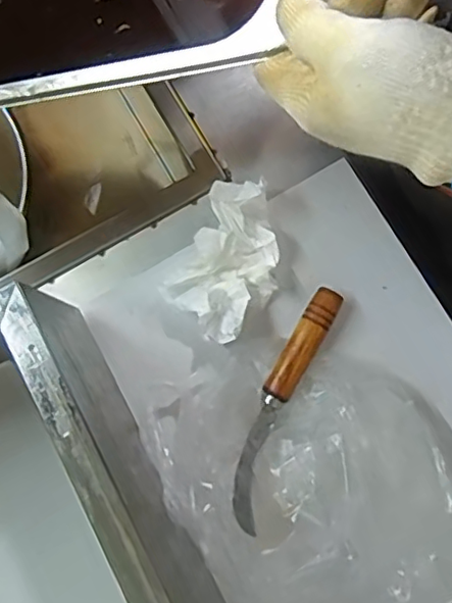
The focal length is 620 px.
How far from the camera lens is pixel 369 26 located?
0.284 metres

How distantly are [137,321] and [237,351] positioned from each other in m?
0.087

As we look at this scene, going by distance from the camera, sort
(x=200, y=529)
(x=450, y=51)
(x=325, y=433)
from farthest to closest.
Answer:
(x=325, y=433), (x=200, y=529), (x=450, y=51)

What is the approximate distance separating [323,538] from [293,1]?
347 mm

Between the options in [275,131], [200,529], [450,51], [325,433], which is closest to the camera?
[450,51]

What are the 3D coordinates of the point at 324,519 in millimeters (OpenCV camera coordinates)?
(70, 154, 448)

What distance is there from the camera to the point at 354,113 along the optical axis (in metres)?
0.300

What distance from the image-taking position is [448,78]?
275 millimetres

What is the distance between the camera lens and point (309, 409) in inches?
19.10

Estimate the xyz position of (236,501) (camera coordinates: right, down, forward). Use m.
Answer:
(0.008, 0.152, 0.484)

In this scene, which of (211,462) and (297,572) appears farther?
(211,462)

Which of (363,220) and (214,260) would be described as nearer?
(214,260)

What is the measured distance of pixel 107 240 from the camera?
542 millimetres

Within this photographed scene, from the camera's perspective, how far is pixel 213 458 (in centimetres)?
49.3

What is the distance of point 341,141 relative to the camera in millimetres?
325

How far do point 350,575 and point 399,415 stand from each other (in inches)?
4.74

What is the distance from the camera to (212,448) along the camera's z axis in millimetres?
495

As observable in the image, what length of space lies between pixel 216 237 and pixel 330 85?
0.201 metres

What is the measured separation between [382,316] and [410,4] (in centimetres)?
27.2

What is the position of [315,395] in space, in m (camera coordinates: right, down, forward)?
(0.071, 0.073, 0.490)

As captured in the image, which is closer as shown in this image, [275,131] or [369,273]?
[369,273]

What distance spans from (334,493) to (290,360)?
0.103 metres

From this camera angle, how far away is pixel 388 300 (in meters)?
0.528
